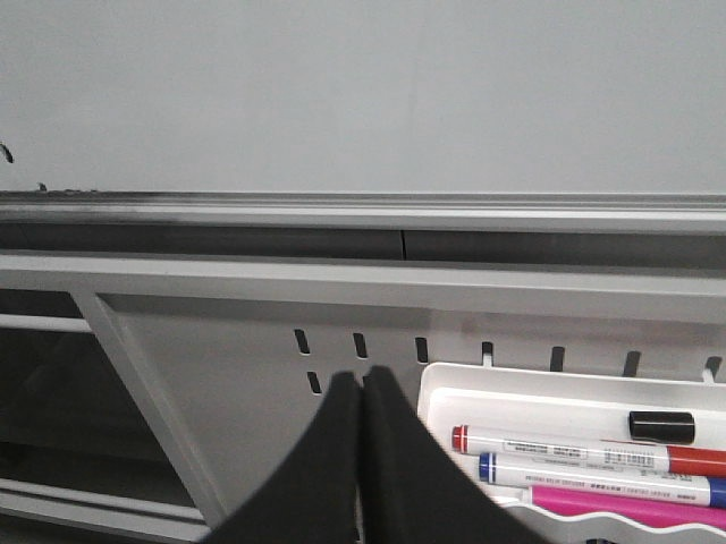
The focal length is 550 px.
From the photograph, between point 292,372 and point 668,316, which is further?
point 292,372

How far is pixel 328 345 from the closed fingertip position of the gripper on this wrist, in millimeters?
250

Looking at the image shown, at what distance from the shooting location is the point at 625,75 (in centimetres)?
22.3

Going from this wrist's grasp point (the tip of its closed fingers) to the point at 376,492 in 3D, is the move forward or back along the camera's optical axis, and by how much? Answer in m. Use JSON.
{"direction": "back", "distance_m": 0.033}

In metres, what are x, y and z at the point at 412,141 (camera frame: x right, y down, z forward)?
(0.021, -0.055, 0.259)

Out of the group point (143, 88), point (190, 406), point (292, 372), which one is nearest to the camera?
point (143, 88)

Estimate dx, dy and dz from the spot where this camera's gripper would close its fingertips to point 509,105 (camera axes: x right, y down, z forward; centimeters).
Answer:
(6.0, -9.8, 12.2)

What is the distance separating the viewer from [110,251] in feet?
1.16

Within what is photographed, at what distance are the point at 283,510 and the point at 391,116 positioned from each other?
210 mm

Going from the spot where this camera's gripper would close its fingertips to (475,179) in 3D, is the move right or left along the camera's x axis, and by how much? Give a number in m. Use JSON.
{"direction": "right", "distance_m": 0.051}

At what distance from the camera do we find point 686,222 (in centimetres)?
25.4

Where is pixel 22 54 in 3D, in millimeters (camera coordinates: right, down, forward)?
(-166, -99, 269)

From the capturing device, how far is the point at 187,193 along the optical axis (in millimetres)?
303

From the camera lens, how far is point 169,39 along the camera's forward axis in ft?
0.82

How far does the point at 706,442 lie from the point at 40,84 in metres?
0.40

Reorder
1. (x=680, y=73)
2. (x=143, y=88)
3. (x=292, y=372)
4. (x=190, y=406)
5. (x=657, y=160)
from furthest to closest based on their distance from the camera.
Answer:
(x=190, y=406), (x=292, y=372), (x=143, y=88), (x=657, y=160), (x=680, y=73)

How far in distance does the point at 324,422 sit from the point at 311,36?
0.19 m

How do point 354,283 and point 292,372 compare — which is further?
point 292,372

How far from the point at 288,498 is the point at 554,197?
22.6 centimetres

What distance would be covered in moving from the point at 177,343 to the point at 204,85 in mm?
202

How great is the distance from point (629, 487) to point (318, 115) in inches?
9.87

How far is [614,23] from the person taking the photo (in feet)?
0.69

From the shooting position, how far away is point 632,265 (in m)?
0.29

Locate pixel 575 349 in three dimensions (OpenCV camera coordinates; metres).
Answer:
(0.124, 0.053, 0.332)

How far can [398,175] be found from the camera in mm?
272

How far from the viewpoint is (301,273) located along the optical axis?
1.047ft

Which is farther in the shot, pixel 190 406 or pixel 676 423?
pixel 190 406
